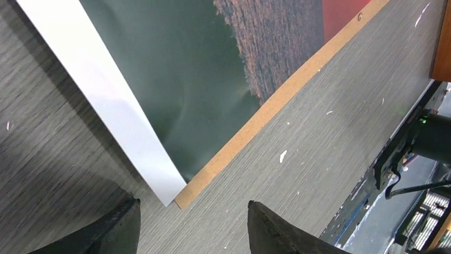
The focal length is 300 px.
If we only count the gripper's forward direction, how far is the brown backing board seen at (322, 56) from the fingertips?
around 105 millimetres
What lateral correction lines the TCP up with the brown backing board seen at (322, 56)?
right by 88 millimetres
